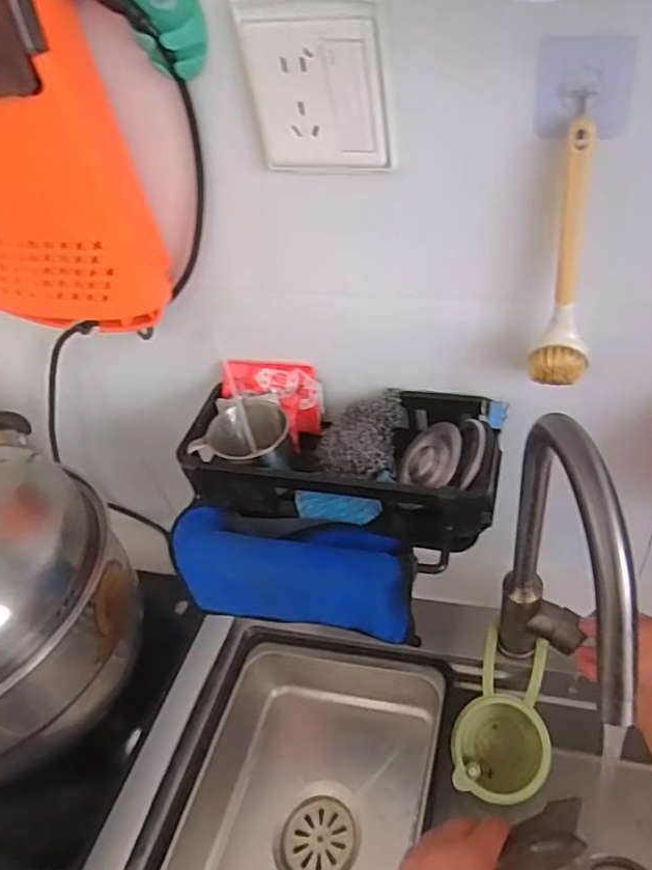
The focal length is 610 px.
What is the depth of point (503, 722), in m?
0.625
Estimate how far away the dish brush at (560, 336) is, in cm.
43.5
